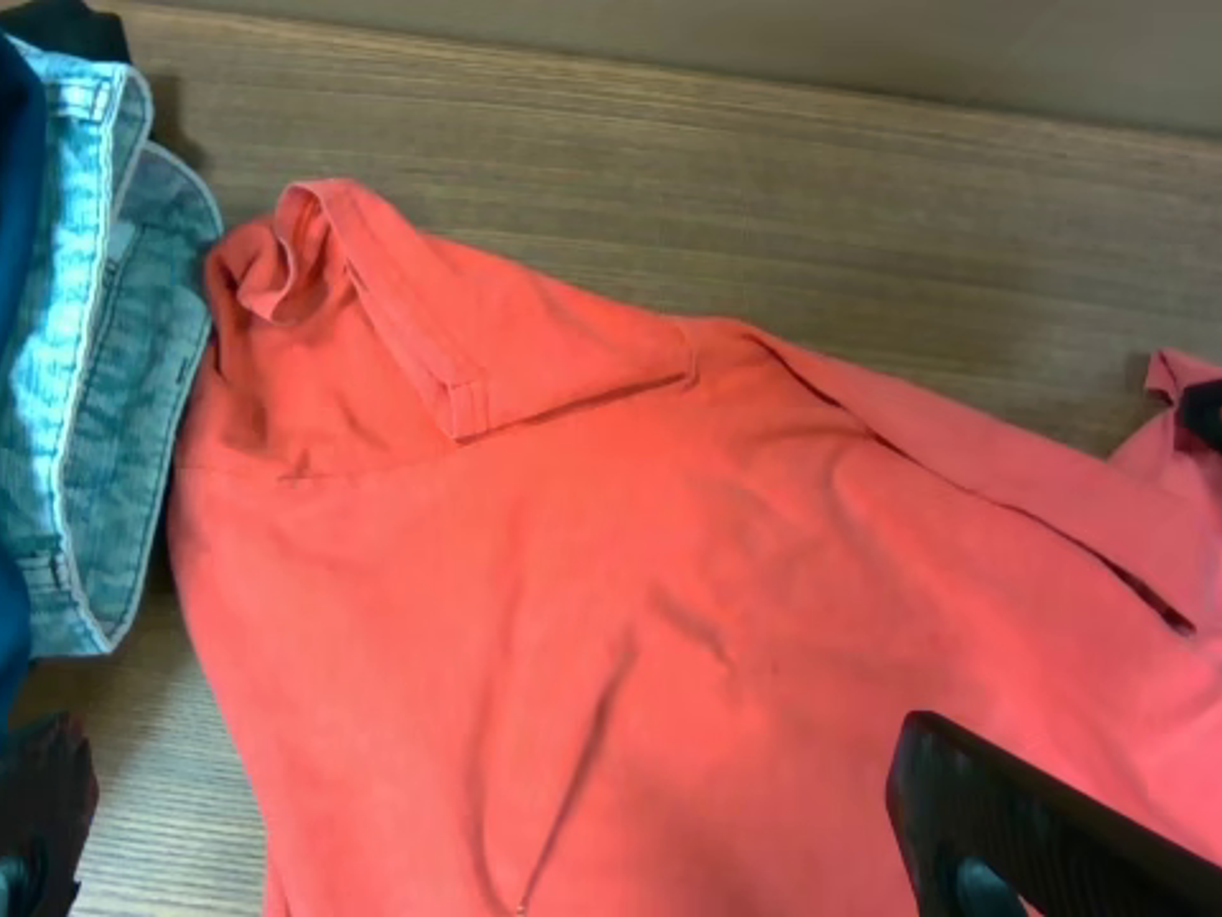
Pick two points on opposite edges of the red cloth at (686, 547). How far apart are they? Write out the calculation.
Real size ≈ 41.3 cm
Endpoints: (171, 547), (1207, 547)
Apparent size = 1207 - 171 = 1036 px
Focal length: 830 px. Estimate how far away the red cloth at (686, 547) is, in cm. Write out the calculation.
Distance = focal length × real size / apparent size = 830 × 41.3 / 1036 = 33.1 cm
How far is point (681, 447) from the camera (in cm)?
33.6
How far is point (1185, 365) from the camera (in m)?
0.358
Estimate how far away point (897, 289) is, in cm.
36.2
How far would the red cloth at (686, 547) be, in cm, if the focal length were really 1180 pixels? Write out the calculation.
Distance = focal length × real size / apparent size = 1180 × 41.3 / 1036 = 47.0 cm
